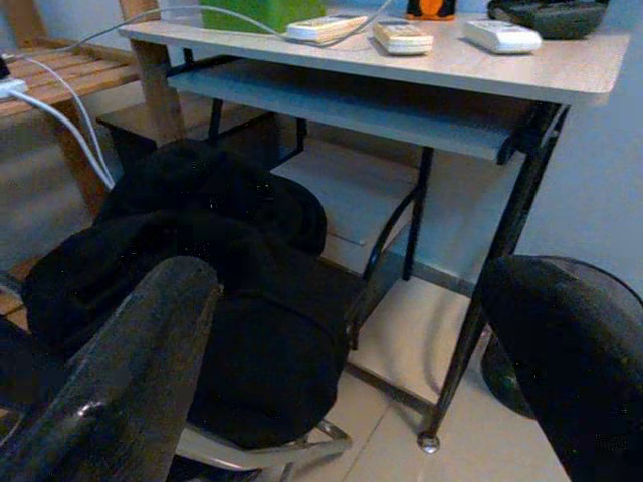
The camera is separated from the surface at (405, 256) by 1.092 m.
In camera coordinates, the surface at (101, 77) has a depth of 0.691 m.
Of the surface at (440, 79) and the surface at (365, 278), the one with the larger depth is the surface at (365, 278).
The range from the camera to the surface at (520, 298) is 0.083 m.
